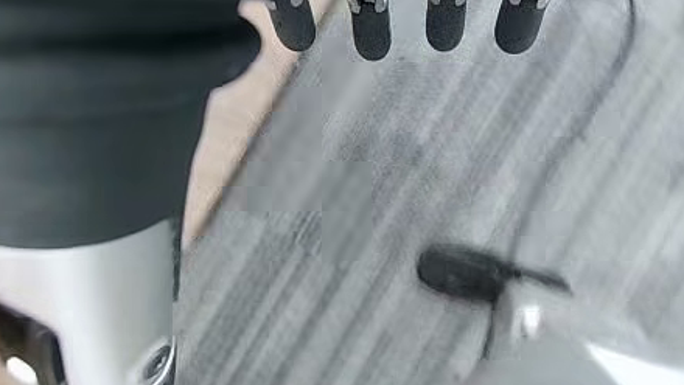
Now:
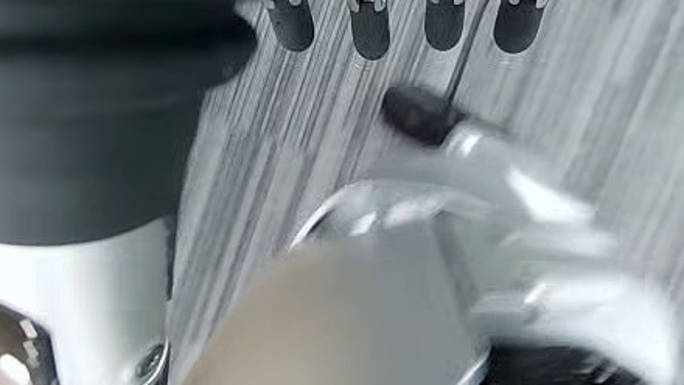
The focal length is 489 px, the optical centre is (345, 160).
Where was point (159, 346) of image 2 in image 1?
on the gripper
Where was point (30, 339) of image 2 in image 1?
on the gripper
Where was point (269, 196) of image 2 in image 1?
[289, 307]
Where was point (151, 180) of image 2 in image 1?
on the gripper
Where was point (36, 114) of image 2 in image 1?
on the gripper
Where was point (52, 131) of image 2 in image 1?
on the gripper
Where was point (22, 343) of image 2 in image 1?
on the gripper
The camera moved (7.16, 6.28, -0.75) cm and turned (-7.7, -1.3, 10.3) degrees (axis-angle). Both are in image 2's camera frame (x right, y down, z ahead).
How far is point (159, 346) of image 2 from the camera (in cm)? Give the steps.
In image 1: it moves with the camera, so can't triangulate
Depth by eye ≈ 8.7 cm
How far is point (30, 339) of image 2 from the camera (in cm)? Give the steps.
In image 1: it moves with the camera, so can't triangulate
Depth by eye ≈ 7.2 cm
